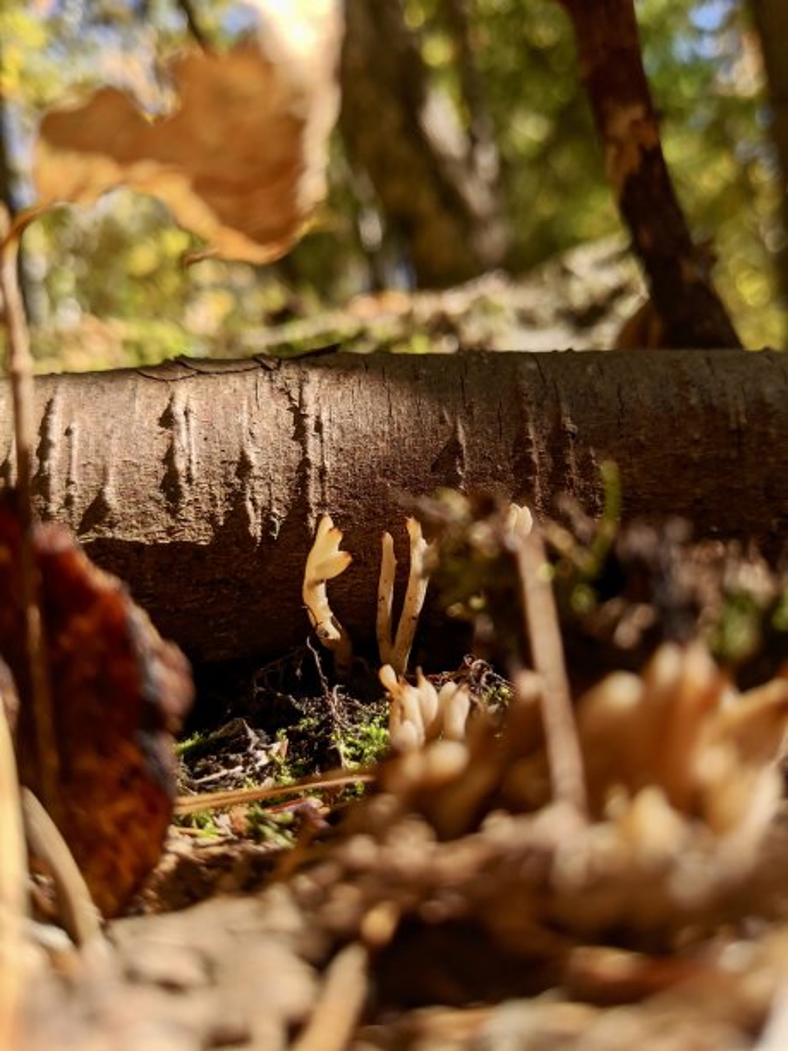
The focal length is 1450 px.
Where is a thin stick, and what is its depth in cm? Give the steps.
Location: (551, 674)
Endpoints: (527, 536), (582, 814)
Apparent size = sqrt((582 - 527)^2 + (814 - 536)^2) = 283 px
Real size ≈ 4.2 cm
Depth = focal length * real size / apparent size = 1450 * 4.2 / 283 = 21.5 cm
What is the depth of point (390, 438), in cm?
31.9
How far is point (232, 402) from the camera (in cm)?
32.1
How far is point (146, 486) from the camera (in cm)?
31.5
